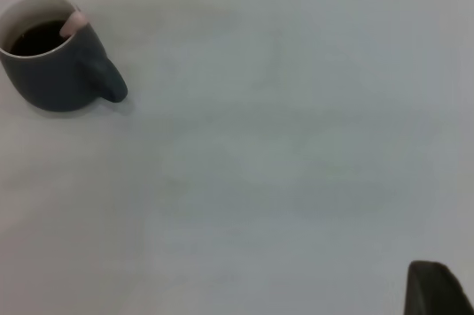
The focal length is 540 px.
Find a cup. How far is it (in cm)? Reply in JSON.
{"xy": [52, 77], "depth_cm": 51.6}
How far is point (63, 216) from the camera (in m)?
0.510
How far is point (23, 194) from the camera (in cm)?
52.0
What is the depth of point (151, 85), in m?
0.586
